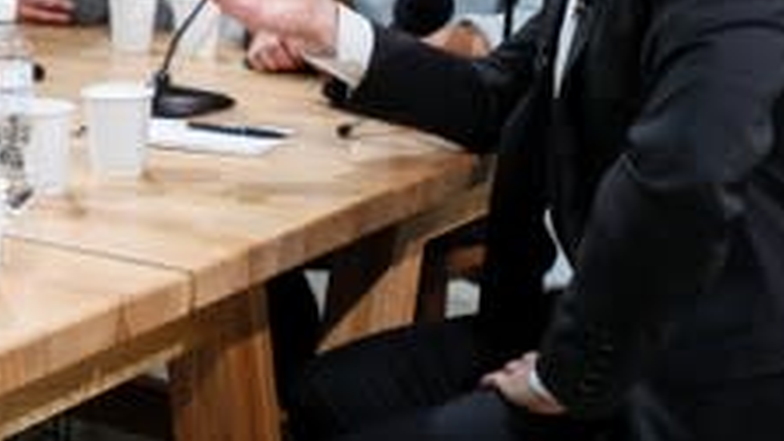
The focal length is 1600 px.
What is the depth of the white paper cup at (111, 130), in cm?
178.3
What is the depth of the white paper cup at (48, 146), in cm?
169.3
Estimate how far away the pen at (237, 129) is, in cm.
203.3
